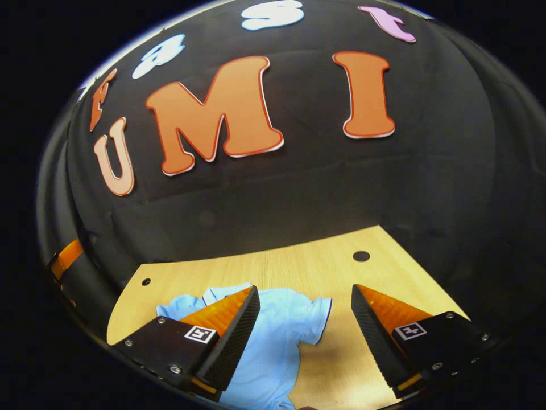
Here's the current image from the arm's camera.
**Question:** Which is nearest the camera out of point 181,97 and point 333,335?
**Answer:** point 333,335

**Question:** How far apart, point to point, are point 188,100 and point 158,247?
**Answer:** 59.7 centimetres

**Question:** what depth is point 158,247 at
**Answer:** 61.1 centimetres

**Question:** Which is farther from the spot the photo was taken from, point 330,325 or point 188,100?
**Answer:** point 188,100

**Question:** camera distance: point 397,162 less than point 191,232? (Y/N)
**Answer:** Y

